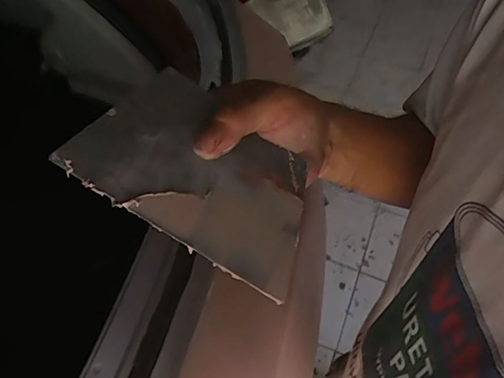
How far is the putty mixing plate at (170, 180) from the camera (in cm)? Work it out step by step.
Edge pixels: (56, 149), (285, 298)
True size ≈ 16.2 cm
Apparent size = sqrt((285 - 56)^2 + (298 - 149)^2) = 273 px
Focal length ≈ 430 px
Depth = focal length * true size / apparent size = 430 * 16.2 / 273 = 25.5 cm
